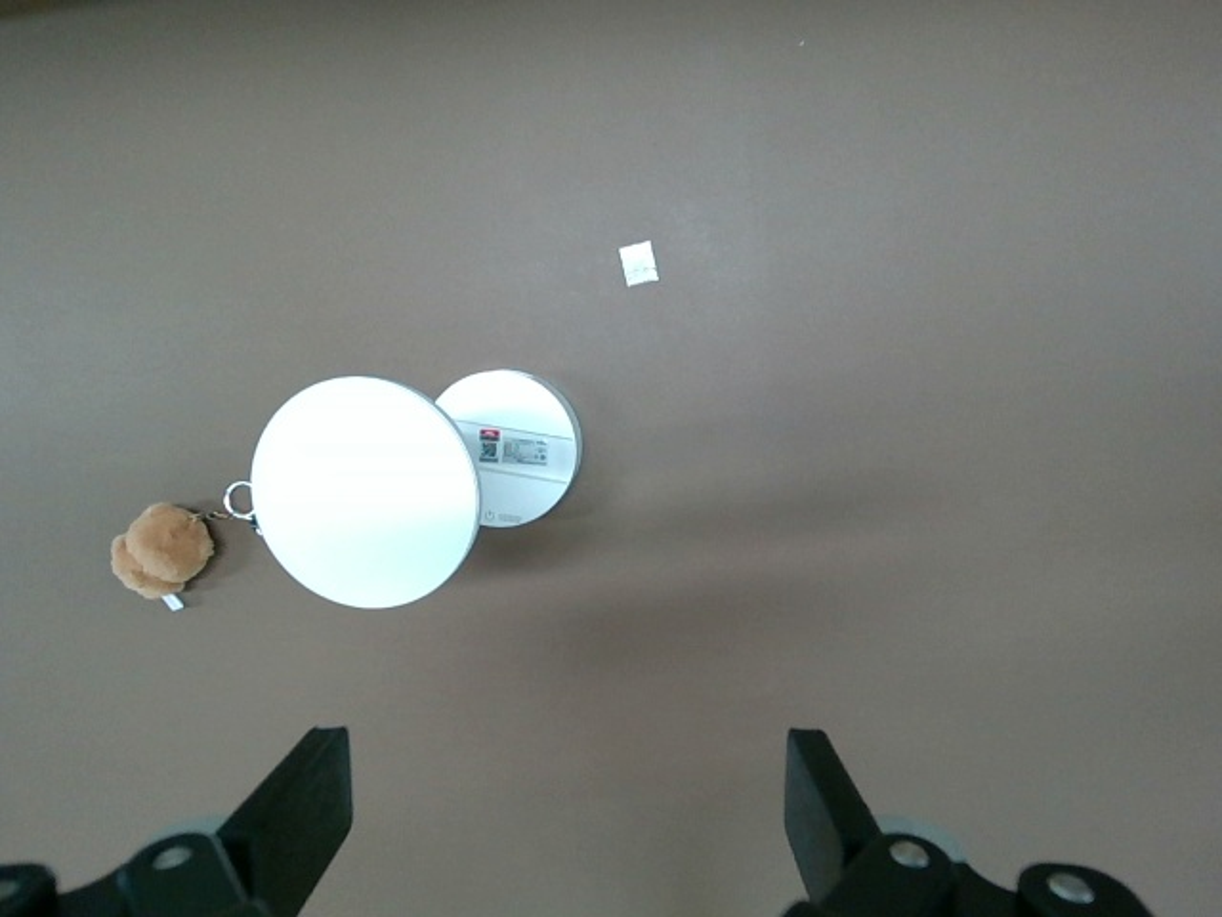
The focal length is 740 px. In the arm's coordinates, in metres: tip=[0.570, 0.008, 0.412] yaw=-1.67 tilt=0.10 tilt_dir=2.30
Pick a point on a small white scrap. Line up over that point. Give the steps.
Small white scrap: at (638, 262)
Going straight down, the gripper lands at: (641, 458)
Offset right in the image ≈ 0.000 m
Offset up in the image ≈ 0.149 m
Image right, in the arm's axes = (cos(yaw), sin(yaw)) = (cos(-1.67), sin(-1.67)) = (-0.099, -0.995)
Image up, in the arm's axes = (-sin(yaw), cos(yaw)) = (0.995, -0.099)
Move = offset right * image right + offset up * image up = 0.000 * (-0.099, -0.995) + 0.149 * (0.995, -0.099) = (0.148, -0.015) m
New position = tip + move = (0.570, 0.008) + (0.148, -0.015) = (0.718, -0.007) m
Distance to move = sqrt(0.148^2 + (-0.015)^2) = 0.149 m
Already lined up (within 0.02 m)? 0.149 >= 0.02, so no
